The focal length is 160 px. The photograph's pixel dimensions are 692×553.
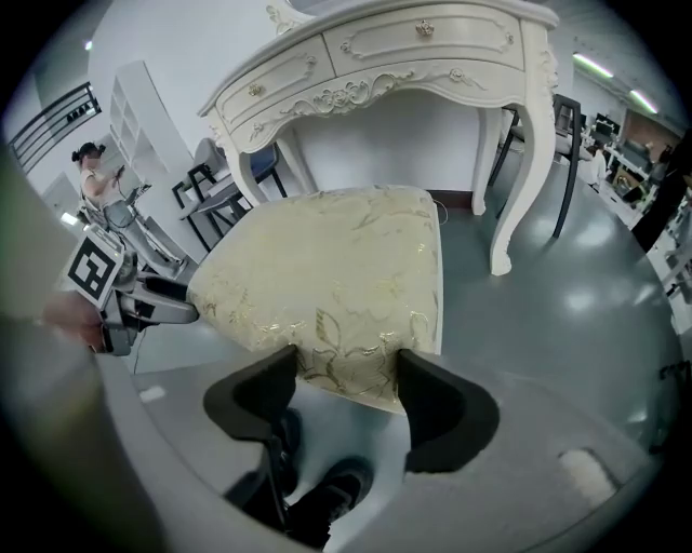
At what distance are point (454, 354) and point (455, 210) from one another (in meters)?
0.71

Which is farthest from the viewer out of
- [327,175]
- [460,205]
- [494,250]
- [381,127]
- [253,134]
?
[327,175]

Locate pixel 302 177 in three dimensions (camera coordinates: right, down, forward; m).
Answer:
(-0.238, -0.525, 0.811)

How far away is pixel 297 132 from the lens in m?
0.67

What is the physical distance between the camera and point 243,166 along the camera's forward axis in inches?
18.99

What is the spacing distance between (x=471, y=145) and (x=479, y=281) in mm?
589

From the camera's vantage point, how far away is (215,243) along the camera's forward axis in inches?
50.43

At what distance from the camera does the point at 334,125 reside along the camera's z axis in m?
0.61

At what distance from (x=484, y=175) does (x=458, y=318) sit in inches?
23.73

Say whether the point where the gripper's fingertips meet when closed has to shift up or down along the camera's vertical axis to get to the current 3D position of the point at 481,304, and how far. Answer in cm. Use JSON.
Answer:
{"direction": "down", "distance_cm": 5.8}

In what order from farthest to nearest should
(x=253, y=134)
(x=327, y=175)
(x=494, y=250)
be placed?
(x=327, y=175), (x=494, y=250), (x=253, y=134)

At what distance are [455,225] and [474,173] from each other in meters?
0.27

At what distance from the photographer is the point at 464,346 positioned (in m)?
0.43

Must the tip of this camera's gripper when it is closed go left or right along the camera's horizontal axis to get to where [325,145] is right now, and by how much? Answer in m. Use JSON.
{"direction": "left", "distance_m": 0.091}

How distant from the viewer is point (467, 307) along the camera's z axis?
490mm

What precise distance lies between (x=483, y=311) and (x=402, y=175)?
714 millimetres

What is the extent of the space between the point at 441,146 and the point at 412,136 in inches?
5.42

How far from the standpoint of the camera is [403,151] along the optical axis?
2.087 feet

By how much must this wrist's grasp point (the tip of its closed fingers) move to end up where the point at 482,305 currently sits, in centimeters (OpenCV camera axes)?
(49.0, 6.2, 36.4)

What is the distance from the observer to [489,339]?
0.41 m

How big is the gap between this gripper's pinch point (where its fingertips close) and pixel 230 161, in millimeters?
709

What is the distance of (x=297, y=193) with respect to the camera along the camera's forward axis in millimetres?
1011

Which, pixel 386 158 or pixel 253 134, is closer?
pixel 253 134

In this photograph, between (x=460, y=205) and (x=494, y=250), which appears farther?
(x=460, y=205)

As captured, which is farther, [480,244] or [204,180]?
[204,180]

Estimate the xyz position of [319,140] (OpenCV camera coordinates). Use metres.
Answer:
(-0.131, -0.668, 0.691)

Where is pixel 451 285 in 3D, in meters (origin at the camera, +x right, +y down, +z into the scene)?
(0.401, 0.049, 0.554)
